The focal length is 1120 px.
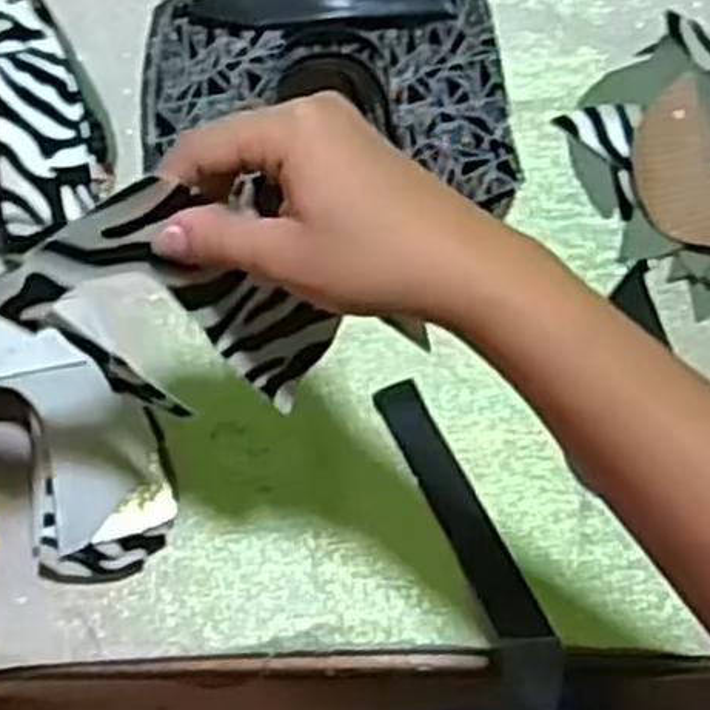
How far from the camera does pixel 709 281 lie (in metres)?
0.644

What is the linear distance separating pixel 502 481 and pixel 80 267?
11.55 inches

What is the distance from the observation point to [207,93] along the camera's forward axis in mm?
593

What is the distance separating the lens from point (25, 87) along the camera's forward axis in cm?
59.4

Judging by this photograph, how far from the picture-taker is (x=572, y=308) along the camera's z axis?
1.220 feet

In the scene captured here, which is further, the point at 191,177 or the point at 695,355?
the point at 695,355

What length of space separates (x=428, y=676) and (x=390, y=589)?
0.049 meters

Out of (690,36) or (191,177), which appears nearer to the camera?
(191,177)

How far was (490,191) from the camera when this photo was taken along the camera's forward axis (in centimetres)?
62.2

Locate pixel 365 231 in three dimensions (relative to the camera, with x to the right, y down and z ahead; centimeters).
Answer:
(0.3, -4.0, 36.7)

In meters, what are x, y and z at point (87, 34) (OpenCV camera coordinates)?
(-0.164, -0.196, 0.686)

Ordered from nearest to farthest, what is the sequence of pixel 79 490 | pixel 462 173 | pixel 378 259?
pixel 378 259 → pixel 79 490 → pixel 462 173

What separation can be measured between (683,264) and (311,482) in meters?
0.241

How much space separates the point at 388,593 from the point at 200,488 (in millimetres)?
115

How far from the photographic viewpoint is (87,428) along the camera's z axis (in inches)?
22.06

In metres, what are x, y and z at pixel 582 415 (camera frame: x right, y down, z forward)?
(0.074, 0.020, 0.373)

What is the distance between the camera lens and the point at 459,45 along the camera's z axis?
0.610m

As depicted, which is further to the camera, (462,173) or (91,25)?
(91,25)

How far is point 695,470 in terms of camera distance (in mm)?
365

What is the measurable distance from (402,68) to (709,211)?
0.189 metres

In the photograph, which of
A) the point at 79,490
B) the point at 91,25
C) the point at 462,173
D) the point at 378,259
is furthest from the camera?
the point at 91,25

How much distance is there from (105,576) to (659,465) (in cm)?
30.9

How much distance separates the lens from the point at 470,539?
590 millimetres
